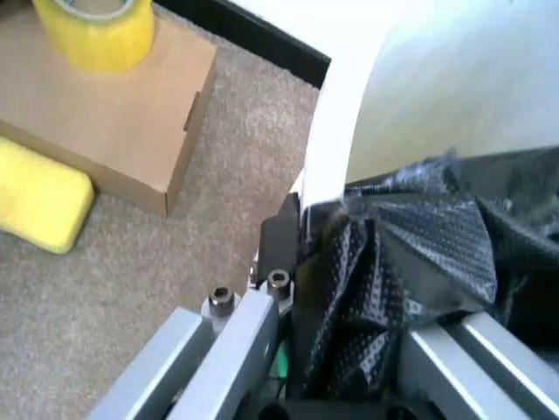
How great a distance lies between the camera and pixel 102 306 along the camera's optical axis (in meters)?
0.303

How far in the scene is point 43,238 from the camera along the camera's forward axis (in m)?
0.280

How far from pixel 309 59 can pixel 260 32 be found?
8.5cm

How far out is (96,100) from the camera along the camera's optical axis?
0.309 metres

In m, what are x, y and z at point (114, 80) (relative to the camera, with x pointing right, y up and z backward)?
(-0.188, 0.112, -0.322)

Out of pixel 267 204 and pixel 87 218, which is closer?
pixel 87 218

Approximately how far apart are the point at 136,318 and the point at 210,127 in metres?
0.213

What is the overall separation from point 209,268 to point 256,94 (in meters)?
0.223

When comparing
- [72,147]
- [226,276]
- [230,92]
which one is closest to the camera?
[72,147]

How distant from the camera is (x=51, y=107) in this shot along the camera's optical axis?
0.955 ft

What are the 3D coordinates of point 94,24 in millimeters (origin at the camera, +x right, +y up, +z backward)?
(-192, 145, -292)

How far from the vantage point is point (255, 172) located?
0.413m

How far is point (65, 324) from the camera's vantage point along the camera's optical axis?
0.288 meters

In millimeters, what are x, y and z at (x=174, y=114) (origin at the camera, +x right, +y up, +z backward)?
(-125, 87, -337)

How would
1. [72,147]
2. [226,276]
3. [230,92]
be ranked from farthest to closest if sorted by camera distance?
[230,92]
[226,276]
[72,147]

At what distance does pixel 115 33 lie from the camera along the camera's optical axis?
303 millimetres

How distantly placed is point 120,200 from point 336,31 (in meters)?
0.352

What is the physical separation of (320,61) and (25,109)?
0.386 meters

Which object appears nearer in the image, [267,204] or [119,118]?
[119,118]

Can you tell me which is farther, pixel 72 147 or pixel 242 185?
pixel 242 185

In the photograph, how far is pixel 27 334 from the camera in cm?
27.5

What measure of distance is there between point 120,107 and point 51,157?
8.0 cm

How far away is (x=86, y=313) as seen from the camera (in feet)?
0.972
